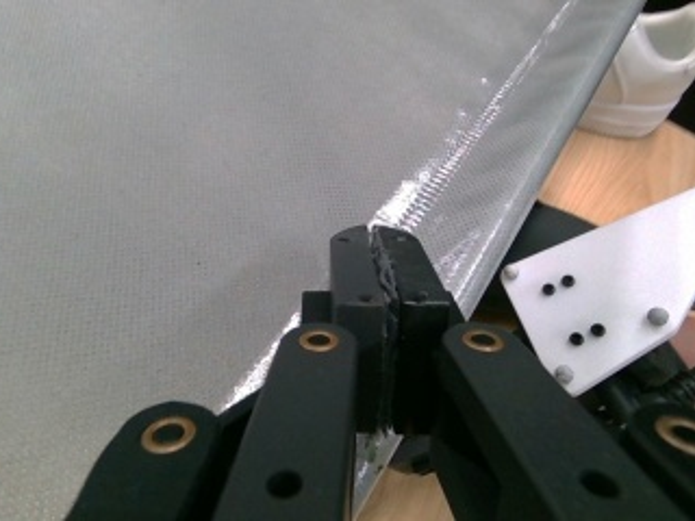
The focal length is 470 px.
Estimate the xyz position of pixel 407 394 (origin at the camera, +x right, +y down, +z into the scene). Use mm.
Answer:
(11, 25, 89)

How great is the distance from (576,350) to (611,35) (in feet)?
0.388

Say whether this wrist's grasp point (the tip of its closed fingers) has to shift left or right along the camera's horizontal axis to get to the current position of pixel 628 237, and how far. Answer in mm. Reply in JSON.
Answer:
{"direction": "right", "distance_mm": 94}

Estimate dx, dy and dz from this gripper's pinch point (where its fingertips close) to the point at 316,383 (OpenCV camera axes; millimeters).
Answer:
(-8, 10, -48)

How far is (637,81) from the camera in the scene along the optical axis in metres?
0.407

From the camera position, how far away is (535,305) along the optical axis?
0.571 ft

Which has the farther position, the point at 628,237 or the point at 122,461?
the point at 628,237

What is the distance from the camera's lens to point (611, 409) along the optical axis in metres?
0.176

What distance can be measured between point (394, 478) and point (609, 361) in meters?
0.162

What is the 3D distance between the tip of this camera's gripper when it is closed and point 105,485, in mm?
72

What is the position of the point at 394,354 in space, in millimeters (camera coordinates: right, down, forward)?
(9, 17, 88)

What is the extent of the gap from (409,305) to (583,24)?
169 mm

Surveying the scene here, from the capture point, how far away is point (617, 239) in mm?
170

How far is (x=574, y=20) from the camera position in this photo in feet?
0.648

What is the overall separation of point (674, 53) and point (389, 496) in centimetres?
42.3

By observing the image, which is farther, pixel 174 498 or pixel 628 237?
pixel 628 237

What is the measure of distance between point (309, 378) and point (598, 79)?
0.161 meters

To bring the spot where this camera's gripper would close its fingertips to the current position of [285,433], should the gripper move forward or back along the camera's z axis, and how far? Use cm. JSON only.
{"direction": "back", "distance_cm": 5.7}

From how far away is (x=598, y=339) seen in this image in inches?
6.26

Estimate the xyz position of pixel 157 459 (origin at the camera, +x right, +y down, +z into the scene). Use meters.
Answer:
(-0.022, 0.023, 0.054)

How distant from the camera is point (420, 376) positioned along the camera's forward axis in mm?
88

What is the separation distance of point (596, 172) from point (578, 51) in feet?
0.954

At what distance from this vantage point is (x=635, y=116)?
44.0 centimetres

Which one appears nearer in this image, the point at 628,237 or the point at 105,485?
the point at 105,485

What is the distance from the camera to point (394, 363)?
8.8cm
